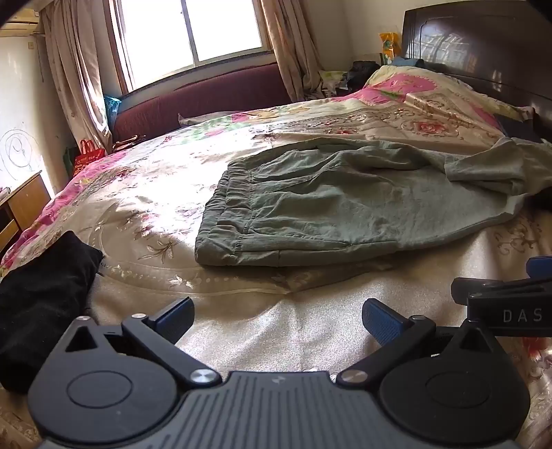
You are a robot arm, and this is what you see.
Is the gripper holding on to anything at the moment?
No, its two black fingers are open with nothing held between them.
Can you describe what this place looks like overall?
It looks like a bedroom, with a large bed covered in a cream bedspread with pink and red floral patterns. A grayish-green piece of fabric is spread across the bed, and a dark cloth-like item lies at the left edge. Behind it are a bright window with light curtains, a dark red upholstered piece and a dark headboard.
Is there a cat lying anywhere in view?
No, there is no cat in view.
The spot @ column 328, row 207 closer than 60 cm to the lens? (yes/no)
Yes.
